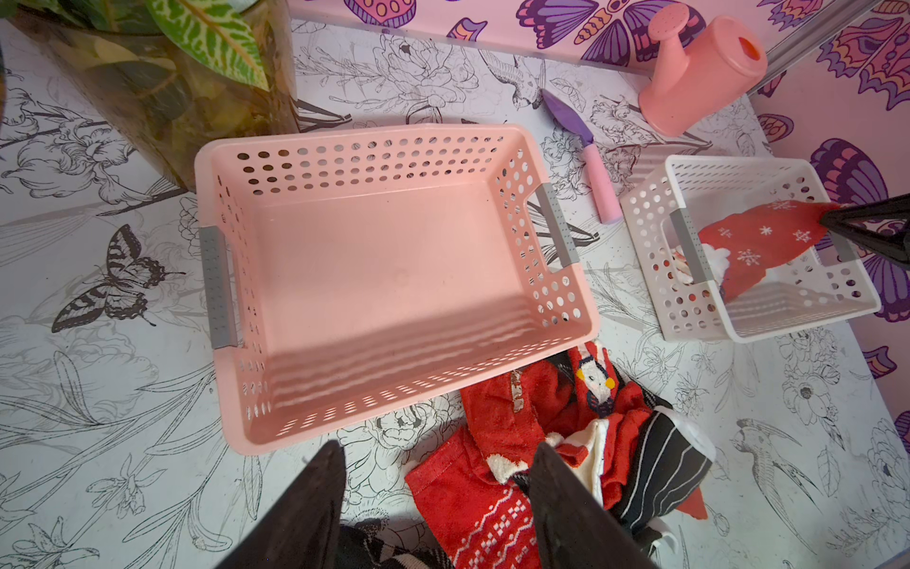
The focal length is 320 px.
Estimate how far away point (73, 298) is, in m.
0.255
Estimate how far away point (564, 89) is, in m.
0.488
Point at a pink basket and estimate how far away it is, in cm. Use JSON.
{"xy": [399, 295], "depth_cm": 32.4}
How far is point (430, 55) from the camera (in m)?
0.431
